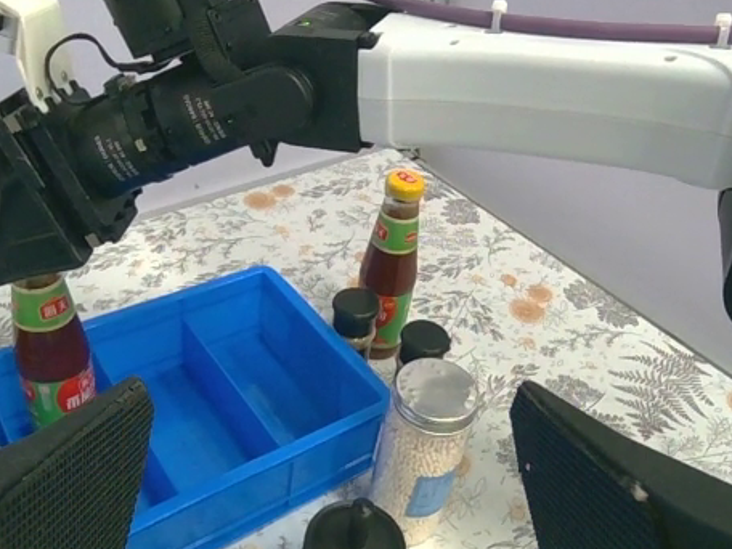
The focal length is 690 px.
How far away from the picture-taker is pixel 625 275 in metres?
0.894

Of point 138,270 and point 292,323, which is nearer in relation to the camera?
point 292,323

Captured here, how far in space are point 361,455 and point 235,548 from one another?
12.4 cm

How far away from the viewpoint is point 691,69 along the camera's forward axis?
0.292 metres

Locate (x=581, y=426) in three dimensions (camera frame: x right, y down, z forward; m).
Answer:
(0.035, 0.025, 0.113)

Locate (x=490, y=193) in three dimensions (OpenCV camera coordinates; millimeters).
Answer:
(181, -118, 1023)

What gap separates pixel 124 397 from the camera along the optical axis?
128 millimetres

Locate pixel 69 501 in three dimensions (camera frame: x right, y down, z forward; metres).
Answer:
(-0.044, 0.034, 0.100)

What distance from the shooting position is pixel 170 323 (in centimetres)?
59.7

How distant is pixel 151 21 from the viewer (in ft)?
1.175

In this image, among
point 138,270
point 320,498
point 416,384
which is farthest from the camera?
point 138,270

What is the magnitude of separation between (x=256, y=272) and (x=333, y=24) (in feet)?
1.051

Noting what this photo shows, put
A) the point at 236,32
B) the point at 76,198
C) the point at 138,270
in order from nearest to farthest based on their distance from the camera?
the point at 236,32
the point at 76,198
the point at 138,270

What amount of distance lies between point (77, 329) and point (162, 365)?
137mm

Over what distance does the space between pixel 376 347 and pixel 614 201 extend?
397 mm

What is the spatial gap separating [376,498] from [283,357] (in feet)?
0.602

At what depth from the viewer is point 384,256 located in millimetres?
614

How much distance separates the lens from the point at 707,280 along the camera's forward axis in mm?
813

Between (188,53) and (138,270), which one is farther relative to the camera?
(138,270)

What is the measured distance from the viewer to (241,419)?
22.03 inches

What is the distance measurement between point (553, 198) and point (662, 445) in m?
0.397

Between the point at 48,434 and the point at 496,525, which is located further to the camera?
the point at 496,525

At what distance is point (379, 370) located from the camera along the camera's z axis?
0.672 m
